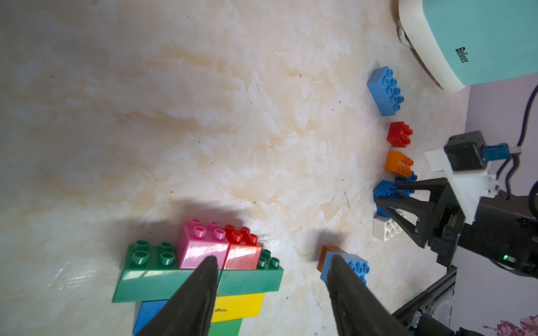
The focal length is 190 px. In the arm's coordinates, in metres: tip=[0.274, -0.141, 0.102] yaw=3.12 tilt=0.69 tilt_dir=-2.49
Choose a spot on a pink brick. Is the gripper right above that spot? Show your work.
Pink brick: pixel (202, 240)
Spot straight below the gripper: (217, 215)
Gap right in the image: about -0.020 m
Gap up in the image: about -0.004 m
Image right, in the arm's axes = (cos(yaw), sin(yaw)) = (cos(3.12), sin(3.12)) = (-1.000, 0.022)
Image up, in the arm's axes = (-sin(yaw), cos(yaw)) = (-0.022, -1.000)
Move = gap right * image right + gap up * image up = -0.020 * (-1.000, 0.022) + (-0.004) * (-0.022, -1.000) = (0.020, 0.004) m
Goal = tip + move = (0.274, -0.141) + (0.020, 0.004) = (0.294, -0.137) m
Length of the move = sqrt(0.020^2 + 0.004^2) = 0.02040 m
Lined up (within 0.02 m)? 0.02040 >= 0.02, so no
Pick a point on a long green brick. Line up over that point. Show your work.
Long green brick: pixel (150, 281)
Spot straight below the gripper: (217, 215)
Gap right in the image: about -0.053 m
Gap up in the image: about -0.021 m
Image right, in the arm's axes = (cos(yaw), sin(yaw)) = (cos(3.12), sin(3.12)) = (-1.000, 0.022)
Image up, in the arm's axes = (-sin(yaw), cos(yaw)) = (-0.022, -1.000)
Move = gap right * image right + gap up * image up = -0.053 * (-1.000, 0.022) + (-0.021) * (-0.022, -1.000) = (0.053, 0.020) m
Goal = tip + move = (0.274, -0.141) + (0.053, 0.020) = (0.327, -0.121) m
Length of the move = sqrt(0.053^2 + 0.020^2) = 0.057 m
Lined up to begin with (within 0.02 m)? 0.057 >= 0.02, so no
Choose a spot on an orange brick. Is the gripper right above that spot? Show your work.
Orange brick: pixel (398, 163)
Spot straight below the gripper: (217, 215)
Gap right in the image: about 0.295 m
Gap up in the image: about 0.032 m
Image right, in the arm's axes = (cos(yaw), sin(yaw)) = (cos(3.12), sin(3.12)) = (-1.000, 0.022)
Image up, in the arm's axes = (-sin(yaw), cos(yaw)) = (-0.022, -1.000)
Move = gap right * image right + gap up * image up = 0.295 * (-1.000, 0.022) + 0.032 * (-0.022, -1.000) = (-0.296, -0.026) m
Goal = tip + move = (0.274, -0.141) + (-0.296, -0.026) = (-0.022, -0.167) m
Length of the move = sqrt((-0.296)^2 + (-0.026)^2) = 0.297 m
Lined up (within 0.02 m)? 0.297 >= 0.02, so no
